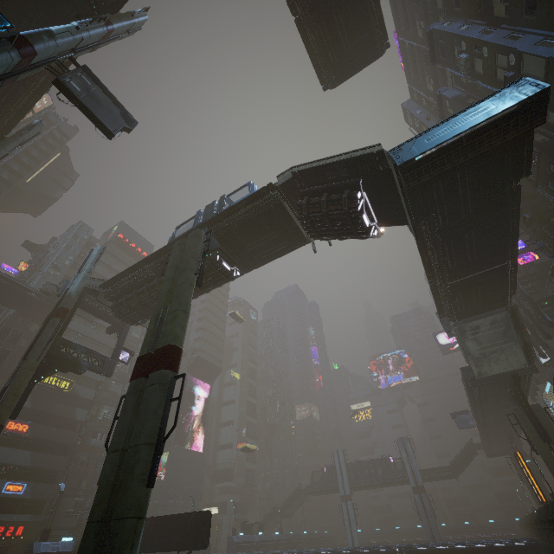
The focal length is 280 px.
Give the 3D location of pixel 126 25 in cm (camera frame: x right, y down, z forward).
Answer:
(-1056, -1767, 1947)

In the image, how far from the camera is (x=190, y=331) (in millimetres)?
71062

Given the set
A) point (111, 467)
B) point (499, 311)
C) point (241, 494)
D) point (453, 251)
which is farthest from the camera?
point (241, 494)

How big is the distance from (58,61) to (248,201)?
1199 centimetres

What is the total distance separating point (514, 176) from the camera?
14.3m

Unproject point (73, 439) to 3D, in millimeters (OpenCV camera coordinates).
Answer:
(-28541, 22723, 38781)

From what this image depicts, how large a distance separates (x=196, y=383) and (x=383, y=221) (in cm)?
7271

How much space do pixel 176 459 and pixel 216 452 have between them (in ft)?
99.4

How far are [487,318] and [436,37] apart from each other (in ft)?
84.2

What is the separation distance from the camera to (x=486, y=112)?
12.0m

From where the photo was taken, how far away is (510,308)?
939 inches

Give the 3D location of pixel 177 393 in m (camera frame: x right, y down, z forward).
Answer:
(-21.52, 25.28, 60.16)

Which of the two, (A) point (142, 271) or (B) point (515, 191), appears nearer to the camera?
(B) point (515, 191)

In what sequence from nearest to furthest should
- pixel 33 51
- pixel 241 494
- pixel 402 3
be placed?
pixel 33 51
pixel 402 3
pixel 241 494

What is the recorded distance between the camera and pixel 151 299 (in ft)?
74.1

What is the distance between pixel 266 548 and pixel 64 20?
74.4 m

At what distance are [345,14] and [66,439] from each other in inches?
2235

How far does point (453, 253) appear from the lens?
713 inches

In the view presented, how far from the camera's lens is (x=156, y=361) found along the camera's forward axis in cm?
1123

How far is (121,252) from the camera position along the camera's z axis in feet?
194

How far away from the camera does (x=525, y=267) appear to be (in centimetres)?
3288

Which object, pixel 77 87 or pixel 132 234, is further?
pixel 132 234

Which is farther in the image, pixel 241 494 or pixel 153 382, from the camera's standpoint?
pixel 241 494
